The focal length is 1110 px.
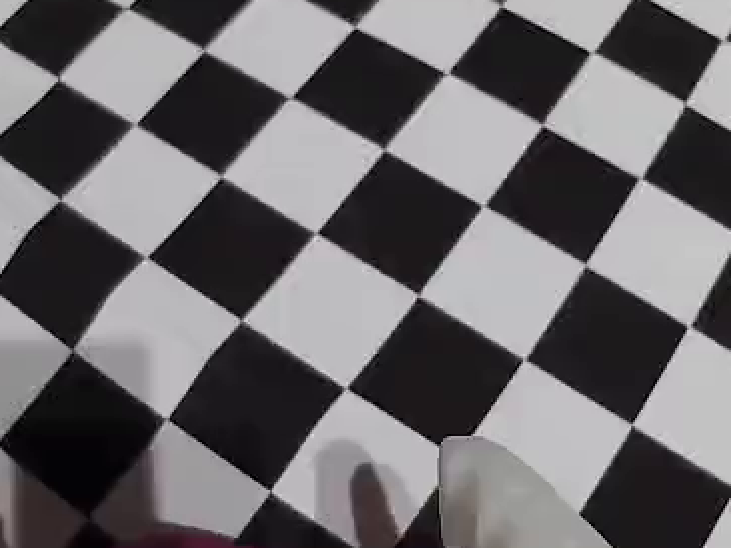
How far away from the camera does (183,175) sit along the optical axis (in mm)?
187

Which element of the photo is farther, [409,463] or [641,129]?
[641,129]

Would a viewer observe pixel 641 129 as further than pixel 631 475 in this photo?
Yes

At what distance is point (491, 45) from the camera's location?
200 mm

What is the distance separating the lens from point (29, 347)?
17.2 centimetres

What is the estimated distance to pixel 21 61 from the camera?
199 mm

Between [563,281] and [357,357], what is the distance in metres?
0.036

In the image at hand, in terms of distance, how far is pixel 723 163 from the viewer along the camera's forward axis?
188 millimetres

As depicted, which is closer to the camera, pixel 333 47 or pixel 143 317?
pixel 143 317

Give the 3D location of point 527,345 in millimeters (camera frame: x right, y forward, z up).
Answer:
(26, 172, -11)

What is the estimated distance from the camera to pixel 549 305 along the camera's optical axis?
0.175 m

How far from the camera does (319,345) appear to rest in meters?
0.172

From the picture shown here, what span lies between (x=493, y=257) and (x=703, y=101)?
54 mm

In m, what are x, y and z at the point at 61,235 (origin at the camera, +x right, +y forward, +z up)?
(-0.052, 0.182, 0.007)

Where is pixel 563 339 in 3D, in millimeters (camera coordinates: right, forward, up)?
(31, 173, -10)

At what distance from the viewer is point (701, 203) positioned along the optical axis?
18.4cm

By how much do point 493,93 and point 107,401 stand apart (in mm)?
86

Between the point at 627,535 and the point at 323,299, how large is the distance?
0.061 metres

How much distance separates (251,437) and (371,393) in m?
0.020

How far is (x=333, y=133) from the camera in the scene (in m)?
0.191
